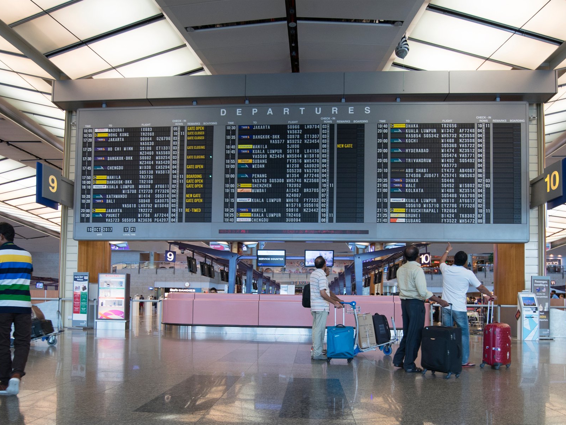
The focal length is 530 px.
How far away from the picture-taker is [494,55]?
10.3m

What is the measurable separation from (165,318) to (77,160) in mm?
4180

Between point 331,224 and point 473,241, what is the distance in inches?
100

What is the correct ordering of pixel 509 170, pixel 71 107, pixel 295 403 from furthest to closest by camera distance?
pixel 71 107, pixel 509 170, pixel 295 403

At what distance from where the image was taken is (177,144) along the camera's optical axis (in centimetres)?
1029

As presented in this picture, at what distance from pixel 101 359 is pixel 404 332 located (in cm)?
393

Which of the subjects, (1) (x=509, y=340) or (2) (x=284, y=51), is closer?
(1) (x=509, y=340)

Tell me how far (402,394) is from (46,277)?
48.3 meters

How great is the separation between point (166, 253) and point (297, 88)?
15.8 m

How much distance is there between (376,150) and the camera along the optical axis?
9.92 m

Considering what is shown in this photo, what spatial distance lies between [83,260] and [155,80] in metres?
4.53

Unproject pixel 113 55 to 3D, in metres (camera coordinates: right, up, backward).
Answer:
(-3.34, 3.08, -10.57)

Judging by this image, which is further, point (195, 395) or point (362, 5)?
point (362, 5)

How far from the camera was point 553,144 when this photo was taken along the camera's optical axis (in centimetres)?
1582

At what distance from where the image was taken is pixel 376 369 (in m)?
6.56

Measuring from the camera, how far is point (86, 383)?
5.16 m

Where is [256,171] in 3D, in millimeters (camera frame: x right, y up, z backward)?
(-495, 775, -10050)

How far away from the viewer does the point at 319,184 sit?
9.90 metres

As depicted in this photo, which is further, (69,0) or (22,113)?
(22,113)

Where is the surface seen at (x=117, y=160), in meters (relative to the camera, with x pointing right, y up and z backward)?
(-3.20, 1.00, -10.40)

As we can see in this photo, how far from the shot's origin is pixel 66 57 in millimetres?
10468

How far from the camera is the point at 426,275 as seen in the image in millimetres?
43514

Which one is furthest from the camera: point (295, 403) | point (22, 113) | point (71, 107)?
point (22, 113)
